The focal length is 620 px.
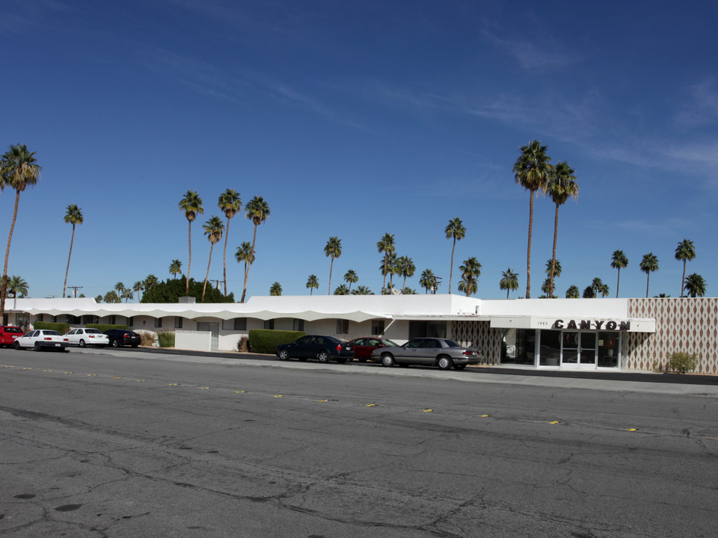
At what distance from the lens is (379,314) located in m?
37.7

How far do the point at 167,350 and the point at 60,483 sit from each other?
123 ft

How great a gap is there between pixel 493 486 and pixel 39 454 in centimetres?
616

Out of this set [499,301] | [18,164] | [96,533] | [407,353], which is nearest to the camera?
[96,533]

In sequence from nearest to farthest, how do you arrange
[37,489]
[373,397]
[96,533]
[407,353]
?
[96,533]
[37,489]
[373,397]
[407,353]

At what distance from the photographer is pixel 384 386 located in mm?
19307

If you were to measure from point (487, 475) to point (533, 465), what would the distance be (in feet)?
3.06

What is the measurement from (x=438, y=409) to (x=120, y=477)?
8.03 m

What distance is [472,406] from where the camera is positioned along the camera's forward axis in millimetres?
14493

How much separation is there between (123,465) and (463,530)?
4.60m

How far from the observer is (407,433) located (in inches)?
416

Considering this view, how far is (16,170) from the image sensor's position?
52487 millimetres

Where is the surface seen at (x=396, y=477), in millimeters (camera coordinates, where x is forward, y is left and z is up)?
(7537, -447, -2536)

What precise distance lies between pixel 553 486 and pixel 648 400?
11346 millimetres

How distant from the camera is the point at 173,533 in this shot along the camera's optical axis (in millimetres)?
5463

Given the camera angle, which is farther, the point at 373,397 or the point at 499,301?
the point at 499,301

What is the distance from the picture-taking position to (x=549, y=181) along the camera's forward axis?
4597 centimetres

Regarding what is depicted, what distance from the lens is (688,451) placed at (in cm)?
948

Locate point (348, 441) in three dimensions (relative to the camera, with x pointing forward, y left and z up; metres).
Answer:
(9.76, 0.17, -2.73)

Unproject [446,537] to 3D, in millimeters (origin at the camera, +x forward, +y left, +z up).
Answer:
(5466, -763, -2360)

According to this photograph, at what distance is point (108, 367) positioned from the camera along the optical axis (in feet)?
81.0

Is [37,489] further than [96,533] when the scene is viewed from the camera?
Yes

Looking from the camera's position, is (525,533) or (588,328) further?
(588,328)
